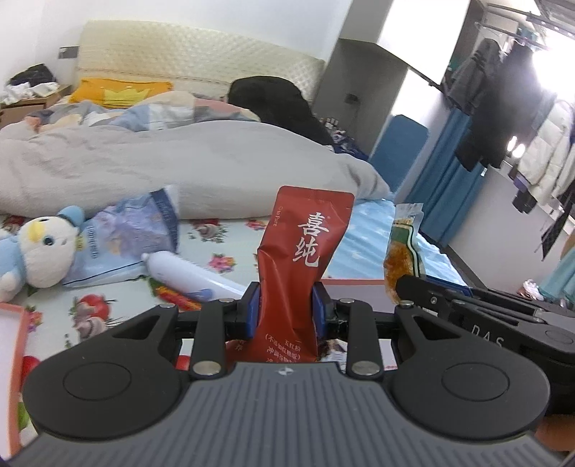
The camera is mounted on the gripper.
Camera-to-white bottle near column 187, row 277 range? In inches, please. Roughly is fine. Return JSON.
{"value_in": 17}
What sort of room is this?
It looks like a bedroom with clothes hanging up on one side.
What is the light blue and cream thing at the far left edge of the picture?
a plush toy
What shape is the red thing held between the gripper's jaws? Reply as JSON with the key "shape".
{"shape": "rectangular"}
